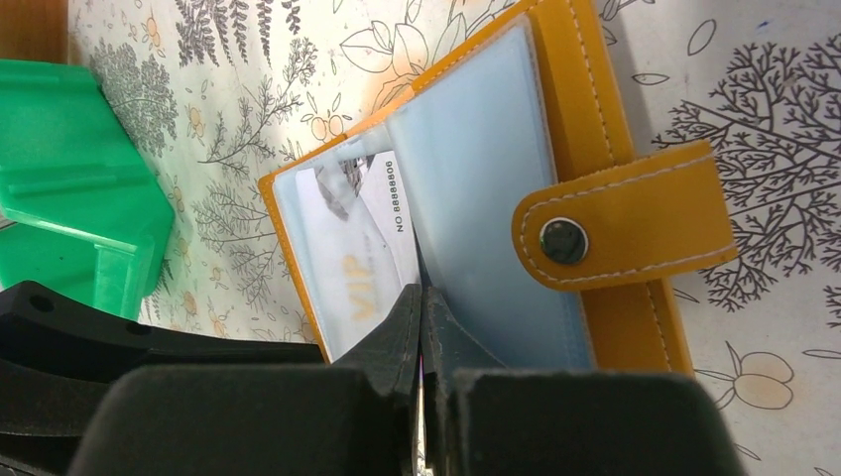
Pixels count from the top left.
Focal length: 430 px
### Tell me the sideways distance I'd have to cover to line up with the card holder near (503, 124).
2.1 cm right.

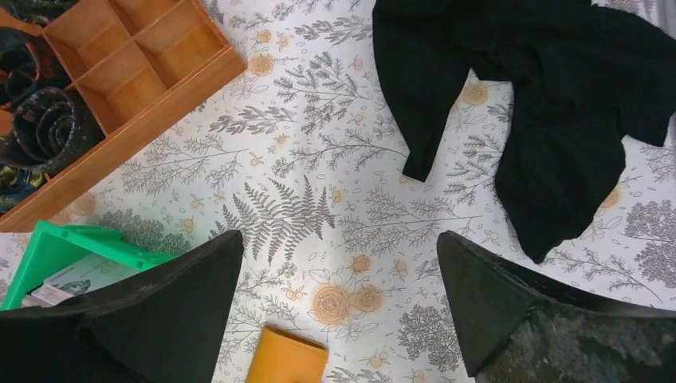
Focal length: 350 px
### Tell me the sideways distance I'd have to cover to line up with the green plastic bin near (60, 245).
29.9 cm left.

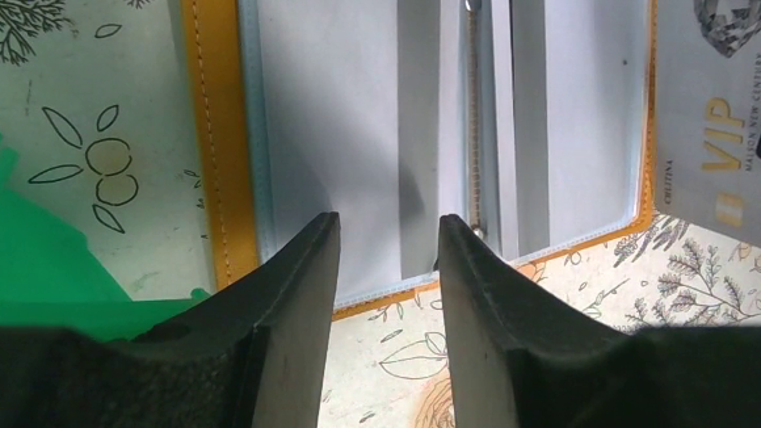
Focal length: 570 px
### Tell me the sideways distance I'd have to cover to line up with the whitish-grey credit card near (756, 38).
10.3 cm right.

